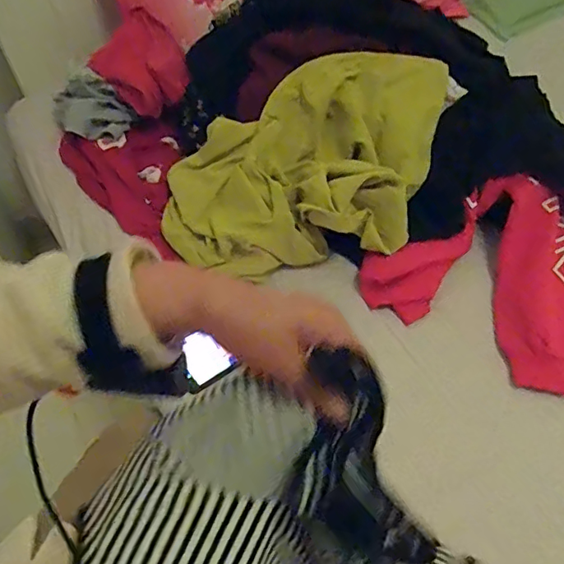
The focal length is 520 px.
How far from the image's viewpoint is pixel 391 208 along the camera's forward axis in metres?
0.707

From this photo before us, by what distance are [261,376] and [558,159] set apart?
0.672 m

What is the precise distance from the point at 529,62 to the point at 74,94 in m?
0.890

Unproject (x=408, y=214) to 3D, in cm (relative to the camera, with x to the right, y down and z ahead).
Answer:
(17.5, -9.3, 71.9)

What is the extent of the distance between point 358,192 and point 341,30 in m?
0.283

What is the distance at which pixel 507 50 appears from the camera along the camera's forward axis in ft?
3.654

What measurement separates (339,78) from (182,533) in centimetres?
63.8

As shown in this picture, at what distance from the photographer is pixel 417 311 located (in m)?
0.703

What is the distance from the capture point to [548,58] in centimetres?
106.0

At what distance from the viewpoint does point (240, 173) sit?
0.741 m

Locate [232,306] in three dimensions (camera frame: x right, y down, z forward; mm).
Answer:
(-30, 15, 317)

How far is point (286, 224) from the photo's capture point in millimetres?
725

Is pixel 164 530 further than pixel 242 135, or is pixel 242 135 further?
pixel 242 135

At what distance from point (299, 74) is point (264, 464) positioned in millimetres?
608

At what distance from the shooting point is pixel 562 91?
100.3cm

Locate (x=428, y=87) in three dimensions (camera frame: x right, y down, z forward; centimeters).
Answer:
(21.5, -28.5, 76.3)

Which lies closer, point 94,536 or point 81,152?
point 94,536

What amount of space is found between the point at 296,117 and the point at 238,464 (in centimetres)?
57.5

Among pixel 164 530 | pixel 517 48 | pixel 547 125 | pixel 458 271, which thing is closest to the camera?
pixel 164 530

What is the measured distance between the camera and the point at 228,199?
0.742 metres

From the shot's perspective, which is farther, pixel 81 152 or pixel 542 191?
pixel 81 152

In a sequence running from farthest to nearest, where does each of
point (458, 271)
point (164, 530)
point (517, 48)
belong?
point (517, 48), point (458, 271), point (164, 530)

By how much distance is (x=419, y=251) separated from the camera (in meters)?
0.718
